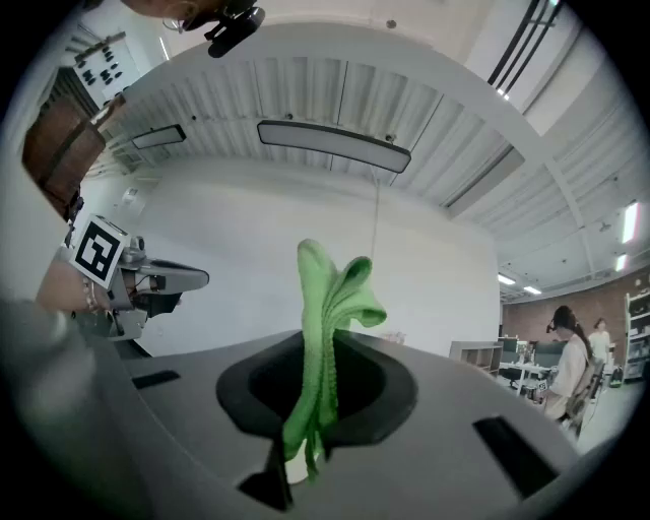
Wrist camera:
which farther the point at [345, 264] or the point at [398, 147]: The point at [345, 264].
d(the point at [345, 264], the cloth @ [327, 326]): 1.21 meters.
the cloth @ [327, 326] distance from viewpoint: 0.10 meters.
